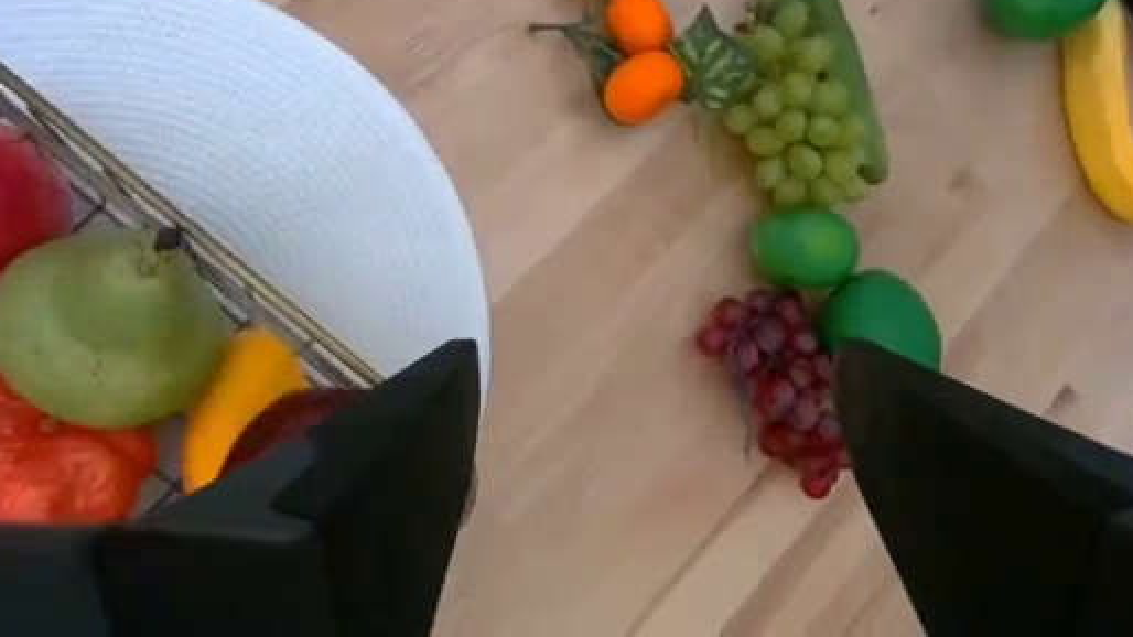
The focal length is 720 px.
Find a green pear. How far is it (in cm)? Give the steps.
Position in the image: (104, 318)
Edges: (68, 237), (143, 423)
Apparent size = √((143 − 68)² + (423 − 237)²) = 201 px
True size ≈ 7.4 cm
Depth = focal length × true size ÷ apparent size = 720 × 7.4 ÷ 201 = 26.5 cm
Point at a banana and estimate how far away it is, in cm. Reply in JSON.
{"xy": [1118, 173], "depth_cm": 49.4}
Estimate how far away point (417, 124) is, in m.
0.380
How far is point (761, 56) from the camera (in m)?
0.392
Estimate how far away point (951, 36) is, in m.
0.489
